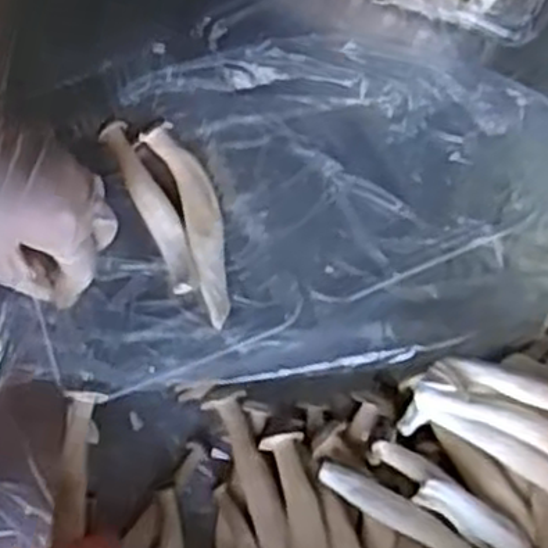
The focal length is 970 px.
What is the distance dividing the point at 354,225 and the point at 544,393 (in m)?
0.136

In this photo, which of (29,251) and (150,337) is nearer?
(29,251)

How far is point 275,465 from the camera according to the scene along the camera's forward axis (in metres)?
0.517

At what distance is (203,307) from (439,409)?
0.447ft

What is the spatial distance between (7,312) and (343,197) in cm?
19.7

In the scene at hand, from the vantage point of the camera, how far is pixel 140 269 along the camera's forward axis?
1.777ft

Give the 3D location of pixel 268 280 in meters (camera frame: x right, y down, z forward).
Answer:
(-0.003, 0.003, 0.537)

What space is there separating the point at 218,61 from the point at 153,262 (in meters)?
0.121

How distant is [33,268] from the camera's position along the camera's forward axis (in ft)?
1.576

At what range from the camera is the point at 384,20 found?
0.582 metres

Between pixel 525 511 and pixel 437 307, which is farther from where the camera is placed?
pixel 437 307

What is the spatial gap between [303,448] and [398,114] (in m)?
0.196

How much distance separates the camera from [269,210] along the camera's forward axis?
548mm

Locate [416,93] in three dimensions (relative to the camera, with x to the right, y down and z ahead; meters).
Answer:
(0.082, -0.104, 0.562)

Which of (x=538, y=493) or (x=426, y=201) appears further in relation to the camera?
(x=426, y=201)

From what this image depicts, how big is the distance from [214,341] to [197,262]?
46 millimetres

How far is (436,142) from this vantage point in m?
0.567

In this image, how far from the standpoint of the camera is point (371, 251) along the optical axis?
558 mm

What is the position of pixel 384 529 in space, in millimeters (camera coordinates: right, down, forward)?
(53, 123, 503)

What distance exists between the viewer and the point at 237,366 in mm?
537

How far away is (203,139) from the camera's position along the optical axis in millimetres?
553
